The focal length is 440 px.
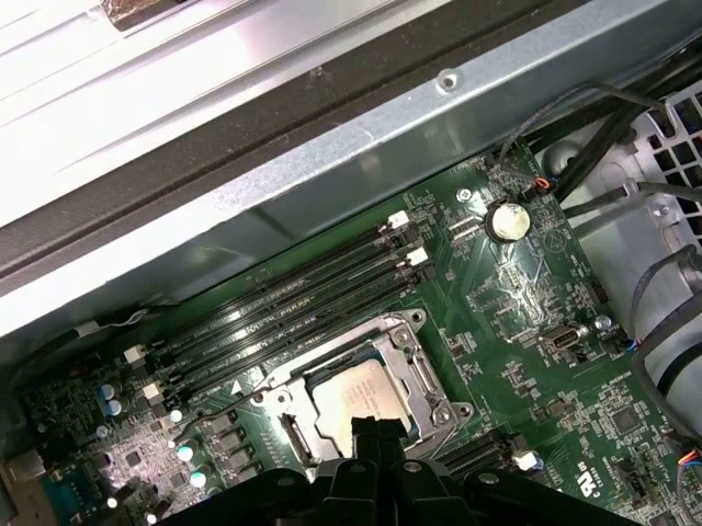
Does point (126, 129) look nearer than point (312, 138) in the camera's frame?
No

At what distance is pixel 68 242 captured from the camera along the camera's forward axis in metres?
0.082

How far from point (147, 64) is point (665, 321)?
30.6 cm

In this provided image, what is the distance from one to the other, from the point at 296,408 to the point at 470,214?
13.7 cm

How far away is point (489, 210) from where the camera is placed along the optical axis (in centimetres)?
23.1

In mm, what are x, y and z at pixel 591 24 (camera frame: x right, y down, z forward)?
(48, -48, 85)

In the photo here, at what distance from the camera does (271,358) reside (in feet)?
0.753

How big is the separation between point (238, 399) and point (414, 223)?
0.434ft

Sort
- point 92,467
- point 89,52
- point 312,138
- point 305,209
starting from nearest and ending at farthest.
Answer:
1. point 312,138
2. point 305,209
3. point 92,467
4. point 89,52

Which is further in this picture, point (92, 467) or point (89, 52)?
point (89, 52)

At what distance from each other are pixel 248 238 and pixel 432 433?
0.453ft

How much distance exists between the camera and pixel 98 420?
230 mm

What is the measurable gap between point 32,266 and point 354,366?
0.529 feet

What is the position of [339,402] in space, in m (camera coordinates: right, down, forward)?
(-0.006, 0.069, 0.222)

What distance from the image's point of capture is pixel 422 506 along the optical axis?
3.71 inches

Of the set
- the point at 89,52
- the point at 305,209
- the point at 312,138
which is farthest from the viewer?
the point at 89,52

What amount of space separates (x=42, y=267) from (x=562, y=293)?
22.8cm

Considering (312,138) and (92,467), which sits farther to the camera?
(92,467)

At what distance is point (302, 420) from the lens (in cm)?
22.3

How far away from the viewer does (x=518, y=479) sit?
105mm

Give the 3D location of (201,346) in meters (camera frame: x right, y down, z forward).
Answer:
(-0.079, 0.041, 0.229)

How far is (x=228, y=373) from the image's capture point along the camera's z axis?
0.229 m

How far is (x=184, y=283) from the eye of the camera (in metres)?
0.198
